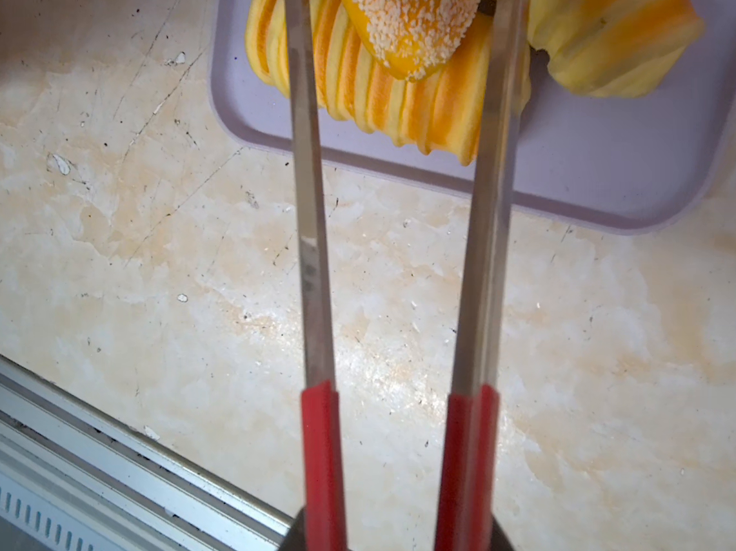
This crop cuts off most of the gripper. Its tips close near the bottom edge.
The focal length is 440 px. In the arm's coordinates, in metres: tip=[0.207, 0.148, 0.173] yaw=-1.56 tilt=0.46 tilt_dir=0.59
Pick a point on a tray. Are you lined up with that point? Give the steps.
Tray: pixel (613, 159)
Where the gripper would land: (387, 538)
Gap right in the image ≈ 0.074 m
Gap up in the image ≈ 0.099 m
Image right, in the arm's axes = (cos(yaw), sin(yaw)) = (cos(-1.56), sin(-1.56)) = (0.011, -1.000)
Image up, in the arm's axes = (-sin(yaw), cos(yaw)) = (1.000, 0.011)
Move = gap right × image right + gap up × image up = 0.074 × (0.011, -1.000) + 0.099 × (1.000, 0.011) = (0.100, -0.073) m
New position = tip + move = (0.207, 0.148) + (0.100, -0.073) = (0.307, 0.075) m
Distance to move = √(0.100² + (-0.073)²) = 0.124 m
Lined up (within 0.02 m)? 0.124 ≥ 0.02, so no
